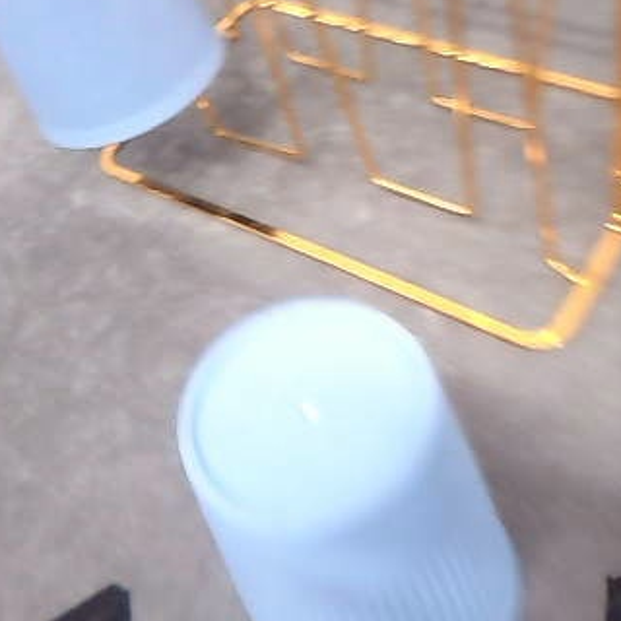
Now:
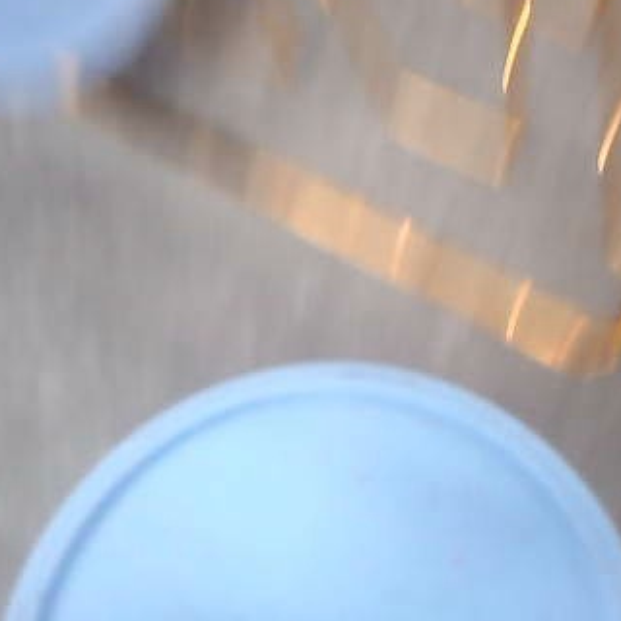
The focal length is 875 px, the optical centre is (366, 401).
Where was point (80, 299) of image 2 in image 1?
[115, 318]
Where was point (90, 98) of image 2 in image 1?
[138, 179]
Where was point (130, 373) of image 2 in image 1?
[152, 370]
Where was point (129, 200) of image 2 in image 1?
[162, 247]
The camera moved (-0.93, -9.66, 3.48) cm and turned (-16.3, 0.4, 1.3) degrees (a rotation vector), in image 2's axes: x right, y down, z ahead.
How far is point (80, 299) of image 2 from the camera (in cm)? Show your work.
Match in image 1: (115, 318)
Lens distortion: small
With the camera's turn undone = (115, 318) rotated by (16.3, -0.4, -1.3) degrees = (85, 58)
Disparity in y = 58 - 299 = -241 px
Pixels from centre = 58 - 401 = -343 px
Depth = (focal length * move down - pixels from centre * move ahead) / disparity = (875 * (-9.66) - (-343) * 3.48) / (-241) = (-8452.5 - (-1193.64)) / (-241) = -7258.86 / (-241) = 30.1 cm
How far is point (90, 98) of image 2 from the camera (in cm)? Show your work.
Match in image 1: (138, 179)
Lens distortion: small
With the camera's turn undone = (138, 179) rotated by (16.3, -0.4, -1.3) degrees = (94, -110)
Disparity in y = -110 - 98 = -208 px
Pixels from centre = -110 - 401 = -511 px
Depth = (focal length * move down - pixels from centre * move ahead) / disparity = (875 * (-9.66) - (-511) * 3.48) / (-208) = (-8452.5 - (-1778.28)) / (-208) = -6674.22 / (-208) = 32.1 cm
